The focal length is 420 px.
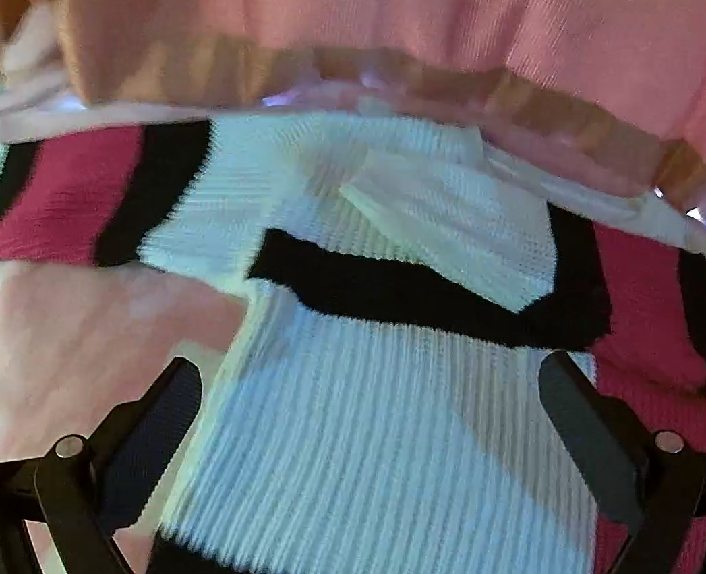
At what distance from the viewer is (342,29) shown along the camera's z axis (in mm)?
258

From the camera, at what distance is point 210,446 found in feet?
0.559

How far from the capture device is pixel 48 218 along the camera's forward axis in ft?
0.751

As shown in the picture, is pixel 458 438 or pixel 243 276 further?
pixel 243 276

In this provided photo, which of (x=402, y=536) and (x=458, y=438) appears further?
(x=458, y=438)

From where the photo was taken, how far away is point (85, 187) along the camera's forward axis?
0.800ft

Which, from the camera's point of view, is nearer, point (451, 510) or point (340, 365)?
point (451, 510)

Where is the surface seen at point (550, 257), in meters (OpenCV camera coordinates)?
(0.138, -0.018, 0.268)

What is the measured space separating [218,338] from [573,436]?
0.186m

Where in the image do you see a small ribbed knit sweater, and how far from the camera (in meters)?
(368, 424), 0.189 meters

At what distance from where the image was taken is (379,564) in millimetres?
152

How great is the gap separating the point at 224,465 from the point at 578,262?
261mm

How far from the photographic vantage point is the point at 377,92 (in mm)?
328

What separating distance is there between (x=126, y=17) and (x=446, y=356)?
0.320m

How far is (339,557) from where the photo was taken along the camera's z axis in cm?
15.2

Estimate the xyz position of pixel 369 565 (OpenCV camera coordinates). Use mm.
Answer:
(6, 122, 151)

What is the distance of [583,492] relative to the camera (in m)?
0.174

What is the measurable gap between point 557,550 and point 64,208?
1.176 feet
